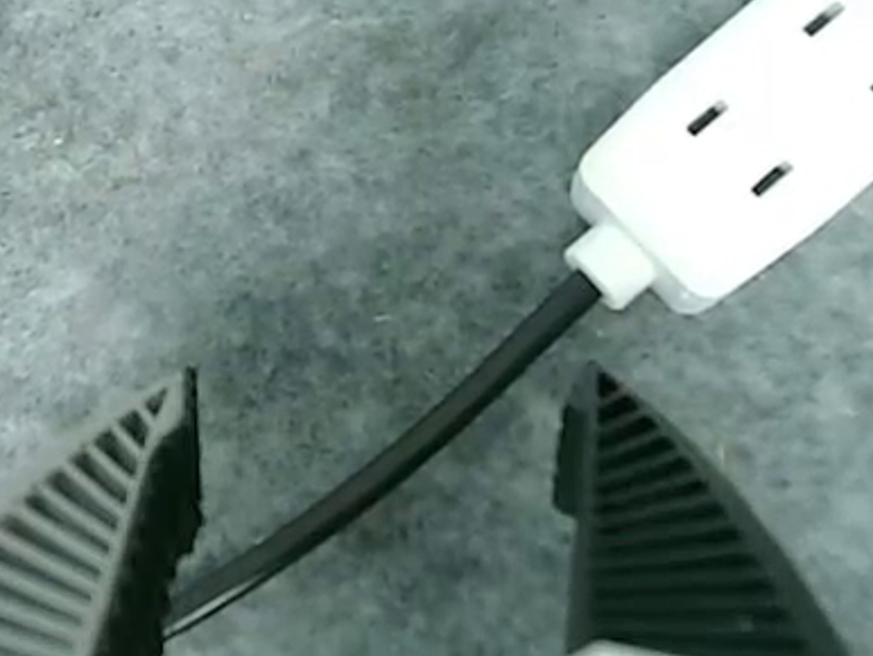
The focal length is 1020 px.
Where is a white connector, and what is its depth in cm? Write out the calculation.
Position in the image: (808, 96)
Edge pixels: (681, 64), (820, 225)
Span in pixels = √((820 - 681)² + (225 - 64)²) = 213 px
Actual span ≈ 3.0 cm
Depth = focal length · actual span / span in pixels = 1020 · 3.0 / 213 = 14.4 cm
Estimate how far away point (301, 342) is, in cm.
16.8
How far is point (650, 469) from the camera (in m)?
0.107
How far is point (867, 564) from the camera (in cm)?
14.7
